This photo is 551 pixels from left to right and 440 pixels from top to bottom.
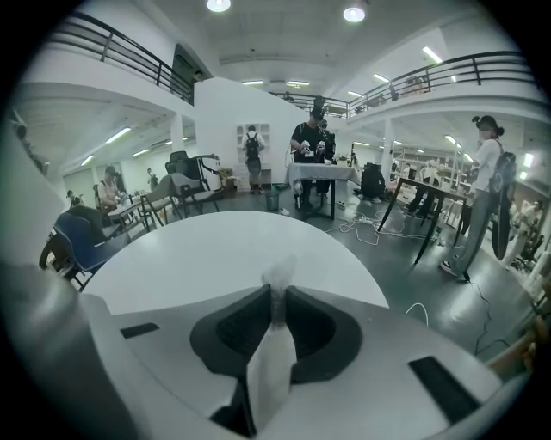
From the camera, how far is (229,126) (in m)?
3.271

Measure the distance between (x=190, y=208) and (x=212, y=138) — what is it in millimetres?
2448

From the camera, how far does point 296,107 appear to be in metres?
3.308

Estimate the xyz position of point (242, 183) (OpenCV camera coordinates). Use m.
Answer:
(-1.054, -1.150, 3.711)

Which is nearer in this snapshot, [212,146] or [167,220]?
[167,220]

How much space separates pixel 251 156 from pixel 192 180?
1611 mm

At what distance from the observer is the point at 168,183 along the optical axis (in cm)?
140.0

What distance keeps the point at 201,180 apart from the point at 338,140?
651.6 centimetres

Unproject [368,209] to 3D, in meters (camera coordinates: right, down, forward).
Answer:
(1.877, -0.264, 2.357)

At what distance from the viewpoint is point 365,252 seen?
1.216 metres

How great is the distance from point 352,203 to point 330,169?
1.669 meters

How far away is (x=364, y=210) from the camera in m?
2.313

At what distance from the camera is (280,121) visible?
133.63 inches

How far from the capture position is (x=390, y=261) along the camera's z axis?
1051 mm

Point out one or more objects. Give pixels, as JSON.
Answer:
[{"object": "white tissue scrap", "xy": [274, 345]}]

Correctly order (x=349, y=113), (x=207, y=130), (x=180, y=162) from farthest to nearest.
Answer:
1. (x=349, y=113)
2. (x=207, y=130)
3. (x=180, y=162)

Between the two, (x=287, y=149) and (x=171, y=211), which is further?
(x=287, y=149)

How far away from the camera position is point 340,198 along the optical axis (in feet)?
9.899
